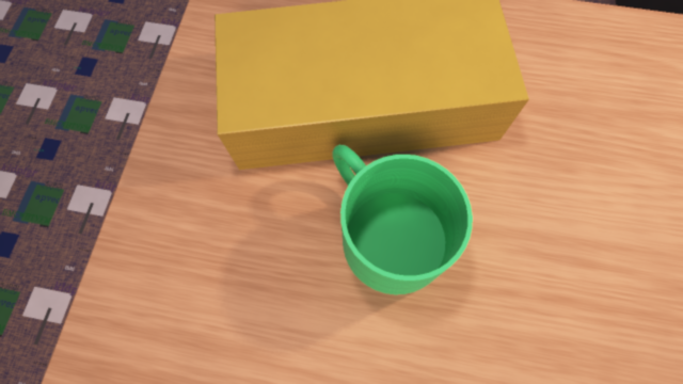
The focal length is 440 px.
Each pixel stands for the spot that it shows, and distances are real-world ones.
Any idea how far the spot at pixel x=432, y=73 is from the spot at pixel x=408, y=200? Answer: roughly 10.6 cm
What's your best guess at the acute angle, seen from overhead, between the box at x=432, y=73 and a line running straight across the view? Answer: roughly 7 deg
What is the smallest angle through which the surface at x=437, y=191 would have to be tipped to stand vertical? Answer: roughly 0 deg
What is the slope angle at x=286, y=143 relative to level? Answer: roughly 90 deg
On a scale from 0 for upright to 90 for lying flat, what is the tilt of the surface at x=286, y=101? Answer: roughly 90 deg
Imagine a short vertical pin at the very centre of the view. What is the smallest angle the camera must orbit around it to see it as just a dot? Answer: roughly 20 deg
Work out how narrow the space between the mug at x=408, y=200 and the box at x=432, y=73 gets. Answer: roughly 1.1 cm
